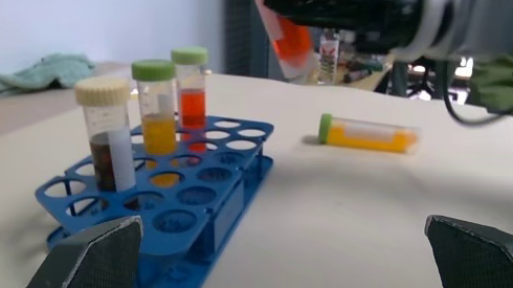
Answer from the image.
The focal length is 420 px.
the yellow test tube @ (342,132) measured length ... 115 millimetres
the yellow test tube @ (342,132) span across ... 32 millimetres
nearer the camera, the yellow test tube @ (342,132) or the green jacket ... the yellow test tube
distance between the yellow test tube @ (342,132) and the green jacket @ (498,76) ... 666 millimetres
